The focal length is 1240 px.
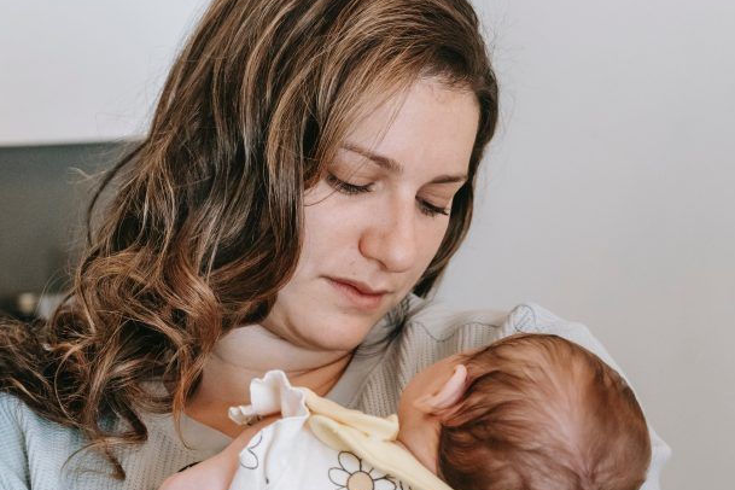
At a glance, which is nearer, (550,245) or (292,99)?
(292,99)

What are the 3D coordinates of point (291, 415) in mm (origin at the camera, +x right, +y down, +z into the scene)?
(-67, 150, 1084)

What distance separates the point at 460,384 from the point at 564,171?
35.5 inches

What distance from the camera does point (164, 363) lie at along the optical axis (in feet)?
4.26

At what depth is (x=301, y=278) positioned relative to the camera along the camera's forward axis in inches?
49.2

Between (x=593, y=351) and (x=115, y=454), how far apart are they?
482mm

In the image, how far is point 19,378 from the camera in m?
1.25

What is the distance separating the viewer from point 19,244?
240cm

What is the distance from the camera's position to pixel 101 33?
1.89 metres

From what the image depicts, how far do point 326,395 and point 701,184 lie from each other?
0.66 metres

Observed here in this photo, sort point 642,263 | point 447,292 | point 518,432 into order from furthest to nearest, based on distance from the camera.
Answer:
point 447,292 > point 642,263 > point 518,432

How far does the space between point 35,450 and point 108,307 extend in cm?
18

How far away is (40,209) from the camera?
2.42m

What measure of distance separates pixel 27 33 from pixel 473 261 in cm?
81

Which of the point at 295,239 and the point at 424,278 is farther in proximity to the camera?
the point at 424,278

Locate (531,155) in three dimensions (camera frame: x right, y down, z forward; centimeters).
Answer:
(26, -14, 195)

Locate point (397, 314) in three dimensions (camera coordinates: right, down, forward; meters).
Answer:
(0.03, 0.08, 1.40)

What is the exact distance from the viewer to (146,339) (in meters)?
1.31

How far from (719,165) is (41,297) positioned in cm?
125

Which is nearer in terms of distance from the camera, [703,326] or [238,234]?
[238,234]

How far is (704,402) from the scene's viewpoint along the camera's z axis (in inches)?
68.3

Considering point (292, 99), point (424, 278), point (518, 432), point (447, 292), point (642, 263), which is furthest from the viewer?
point (447, 292)

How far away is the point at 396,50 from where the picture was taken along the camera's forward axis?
1217 mm
